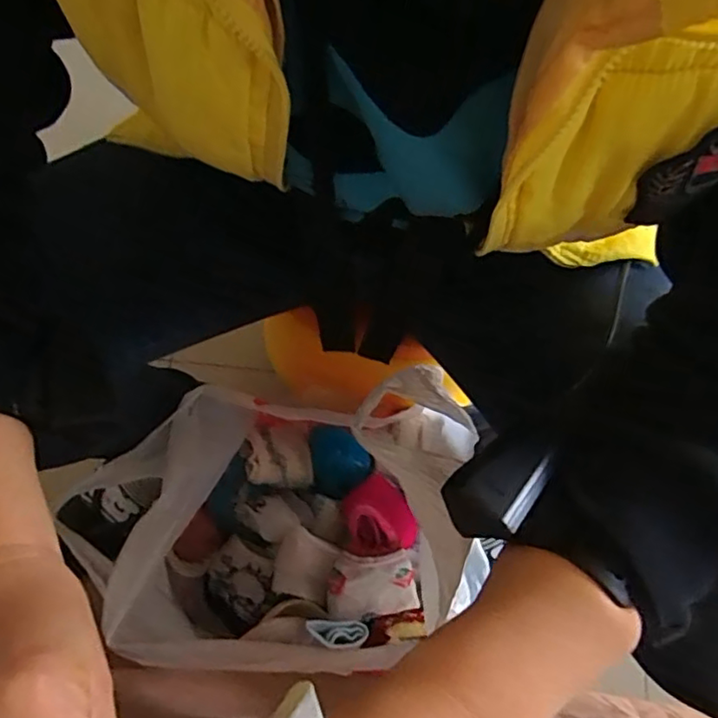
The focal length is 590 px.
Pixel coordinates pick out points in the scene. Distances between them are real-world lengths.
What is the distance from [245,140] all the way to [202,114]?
19 mm

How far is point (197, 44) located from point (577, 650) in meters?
0.264

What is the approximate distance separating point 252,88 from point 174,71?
3.1 centimetres

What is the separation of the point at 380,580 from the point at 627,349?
14.15 inches

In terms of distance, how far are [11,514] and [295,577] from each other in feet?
1.205

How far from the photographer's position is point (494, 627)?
0.781 ft

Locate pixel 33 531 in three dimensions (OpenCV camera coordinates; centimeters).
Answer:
(-14.3, 7.6, 26.1)

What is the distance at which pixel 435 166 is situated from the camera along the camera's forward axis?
0.241 meters

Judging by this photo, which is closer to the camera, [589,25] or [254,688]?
[589,25]

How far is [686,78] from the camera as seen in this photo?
171mm

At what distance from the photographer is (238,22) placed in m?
0.174

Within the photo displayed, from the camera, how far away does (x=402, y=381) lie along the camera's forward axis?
19.41 inches

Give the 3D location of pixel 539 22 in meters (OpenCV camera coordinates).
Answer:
(0.050, -0.093, 0.163)

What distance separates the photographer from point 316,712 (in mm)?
296

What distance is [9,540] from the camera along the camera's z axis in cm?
25.4

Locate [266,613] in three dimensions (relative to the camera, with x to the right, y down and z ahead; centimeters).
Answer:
(-9.3, 25.7, 59.8)

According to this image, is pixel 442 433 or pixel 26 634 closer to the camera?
pixel 26 634

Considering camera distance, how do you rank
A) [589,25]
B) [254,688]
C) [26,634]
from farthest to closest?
[254,688] > [26,634] > [589,25]

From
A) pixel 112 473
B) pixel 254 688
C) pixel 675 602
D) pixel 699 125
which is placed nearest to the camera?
pixel 699 125

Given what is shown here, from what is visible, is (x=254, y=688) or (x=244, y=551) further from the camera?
(x=244, y=551)

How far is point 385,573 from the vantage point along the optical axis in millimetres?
578

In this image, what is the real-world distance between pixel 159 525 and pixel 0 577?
0.233 meters

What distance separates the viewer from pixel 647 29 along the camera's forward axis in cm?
13.6
